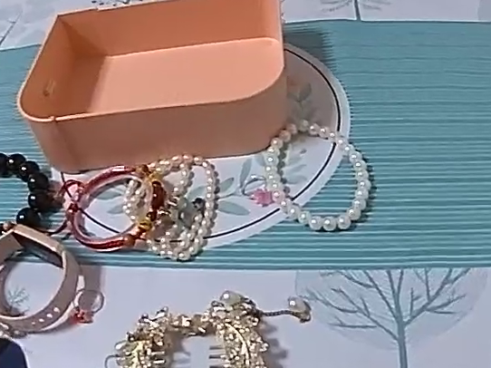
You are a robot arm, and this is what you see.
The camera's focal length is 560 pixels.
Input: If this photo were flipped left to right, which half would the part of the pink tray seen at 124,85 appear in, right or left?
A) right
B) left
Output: A) right
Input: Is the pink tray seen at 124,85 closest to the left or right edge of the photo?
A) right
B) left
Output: B) left
